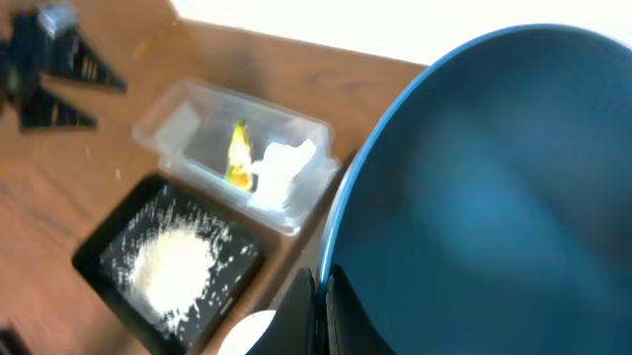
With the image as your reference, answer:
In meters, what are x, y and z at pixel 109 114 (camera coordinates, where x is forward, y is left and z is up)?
(0.737, 0.473, 0.142)

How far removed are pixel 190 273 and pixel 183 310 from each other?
0.166 feet

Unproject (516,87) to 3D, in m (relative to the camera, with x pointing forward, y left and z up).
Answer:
(0.137, -0.088, 0.038)

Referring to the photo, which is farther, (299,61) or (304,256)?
(299,61)

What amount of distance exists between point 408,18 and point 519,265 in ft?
1.643

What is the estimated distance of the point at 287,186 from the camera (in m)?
0.472

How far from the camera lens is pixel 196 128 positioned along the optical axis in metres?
0.606

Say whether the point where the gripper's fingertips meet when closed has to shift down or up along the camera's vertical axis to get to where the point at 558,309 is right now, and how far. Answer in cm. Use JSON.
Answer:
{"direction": "down", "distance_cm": 2.7}

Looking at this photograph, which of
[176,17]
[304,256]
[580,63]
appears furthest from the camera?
[176,17]

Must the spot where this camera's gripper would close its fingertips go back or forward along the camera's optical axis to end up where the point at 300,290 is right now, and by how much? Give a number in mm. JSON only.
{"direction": "back", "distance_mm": 18}

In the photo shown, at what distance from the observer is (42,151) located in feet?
2.368

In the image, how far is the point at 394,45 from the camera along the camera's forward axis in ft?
1.948

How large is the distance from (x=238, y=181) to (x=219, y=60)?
385 mm

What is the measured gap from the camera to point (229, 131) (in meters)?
0.600

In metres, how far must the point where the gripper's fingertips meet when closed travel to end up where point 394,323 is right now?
0.050

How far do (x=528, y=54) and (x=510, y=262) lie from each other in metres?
0.091

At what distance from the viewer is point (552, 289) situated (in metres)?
0.147

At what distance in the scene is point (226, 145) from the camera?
595 mm

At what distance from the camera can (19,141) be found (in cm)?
76.5

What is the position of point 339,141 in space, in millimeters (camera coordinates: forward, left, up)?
(543, -44, 59)

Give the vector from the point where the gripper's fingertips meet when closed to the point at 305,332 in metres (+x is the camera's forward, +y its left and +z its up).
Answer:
(-0.036, 0.001, 0.006)

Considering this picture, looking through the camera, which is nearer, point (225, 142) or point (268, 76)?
point (225, 142)

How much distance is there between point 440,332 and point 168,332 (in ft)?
1.363

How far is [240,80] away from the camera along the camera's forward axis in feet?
2.275

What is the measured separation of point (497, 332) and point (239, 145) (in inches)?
17.99

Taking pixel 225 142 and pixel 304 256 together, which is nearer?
pixel 304 256

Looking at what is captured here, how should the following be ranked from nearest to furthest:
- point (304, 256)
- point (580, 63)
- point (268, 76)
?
point (580, 63)
point (304, 256)
point (268, 76)
